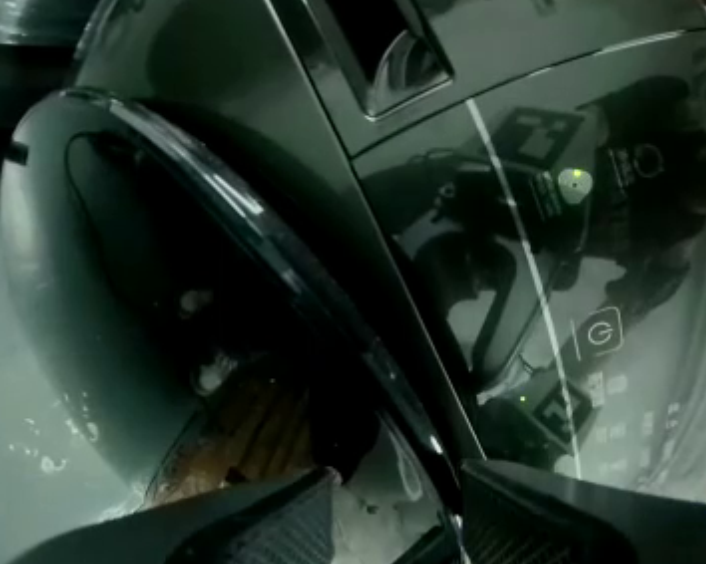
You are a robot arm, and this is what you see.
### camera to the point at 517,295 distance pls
~3.8 in

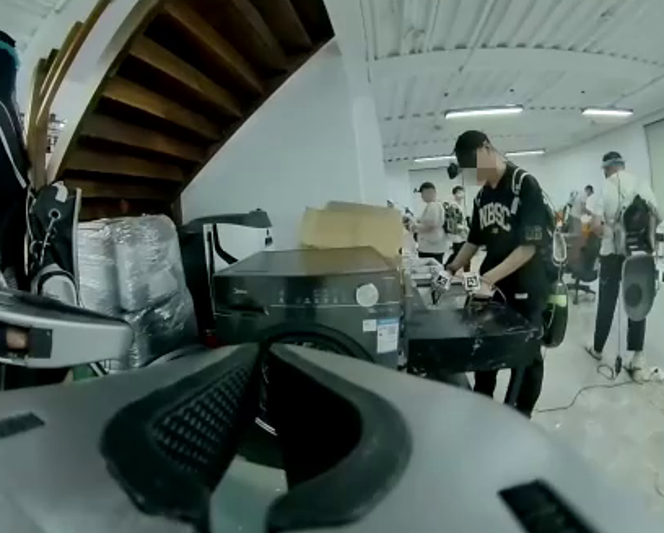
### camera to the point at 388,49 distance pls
~74.6 in

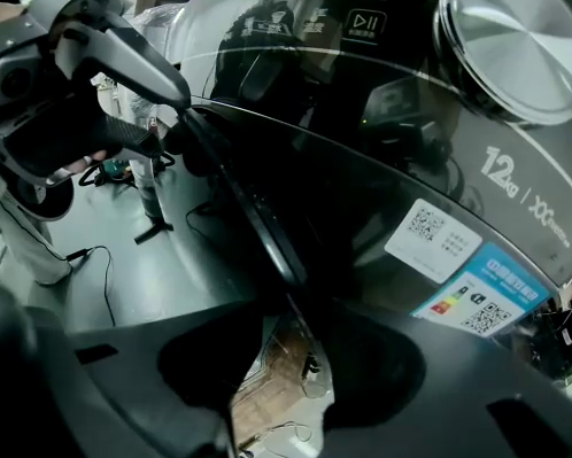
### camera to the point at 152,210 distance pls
~32.6 in

